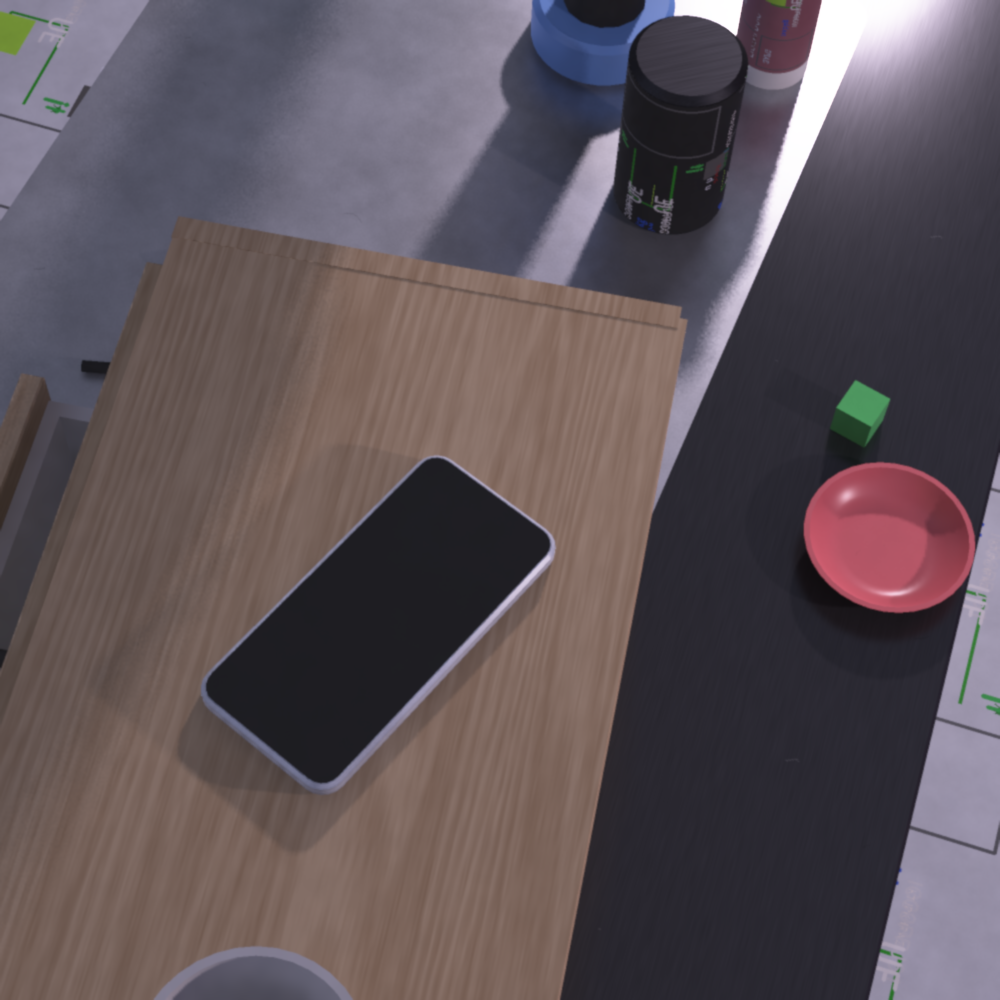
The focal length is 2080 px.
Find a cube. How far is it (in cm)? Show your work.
Location: (859, 413)
Opposite edges: (846, 437), (872, 389)
Size in pixels = sqrt((872 - 846)^2 + (437 - 389)^2) = 55 px
Real size ≈ 3.0 cm
Depth = focal length * real size / size in pixels = 2080 * 3.0 / 55 = 113.5 cm
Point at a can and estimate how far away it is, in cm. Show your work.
Location: (678, 123)
Opposite edges: (666, 233), (694, 16)
Size in pixels = sqrt((694 - 666)^2 + (233 - 16)^2) = 219 px
Real size ≈ 13.1 cm
Depth = focal length * real size / size in pixels = 2080 * 13.1 / 219 = 124.4 cm
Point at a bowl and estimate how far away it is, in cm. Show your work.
Location: (889, 537)
Opposite edges: (807, 510), (971, 564)
Size in pixels = sqrt((971 - 807)^2 + (564 - 510)^2) = 173 px
Real size ≈ 9.1 cm
Depth = focal length * real size / size in pixels = 2080 * 9.1 / 173 = 109.4 cm
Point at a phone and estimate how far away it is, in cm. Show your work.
Location: (377, 624)
Opposite edges: (257, 748), (496, 493)
Size in pixels = sqrt((496 - 257)^2 + (748 - 493)^2) = 349 px
Real size ≈ 14.4 cm
Depth = focal length * real size / size in pixels = 2080 * 14.4 / 349 = 85.8 cm
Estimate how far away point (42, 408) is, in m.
1.038
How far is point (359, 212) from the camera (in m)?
1.230
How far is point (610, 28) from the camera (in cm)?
126.1
